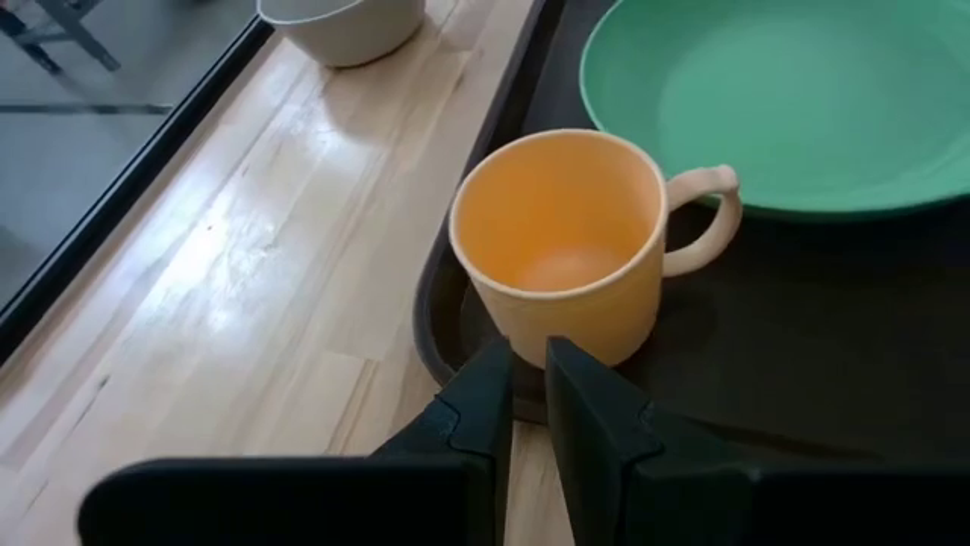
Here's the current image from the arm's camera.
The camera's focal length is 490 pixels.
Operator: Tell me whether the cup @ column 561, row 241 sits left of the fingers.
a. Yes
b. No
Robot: b
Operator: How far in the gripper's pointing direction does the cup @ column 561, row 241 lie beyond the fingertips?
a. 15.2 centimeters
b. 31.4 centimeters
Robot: a
